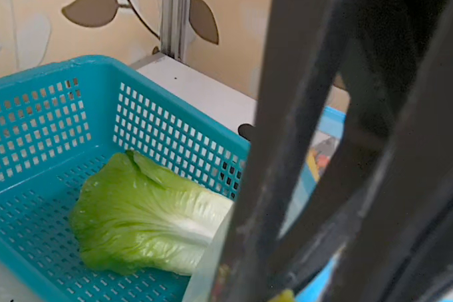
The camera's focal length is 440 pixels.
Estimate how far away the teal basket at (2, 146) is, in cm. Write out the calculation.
True span ≈ 25.4 cm
Opposite edges: (3, 263), (160, 88)
Span in pixels = √((160 − 3)² + (263 − 88)²) = 235 px
Distance from the camera = focal length × true span / span in pixels = 440 × 25.4 / 235 = 47.6 cm
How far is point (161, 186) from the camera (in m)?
0.44
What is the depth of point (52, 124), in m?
0.53
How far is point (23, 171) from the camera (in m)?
0.52
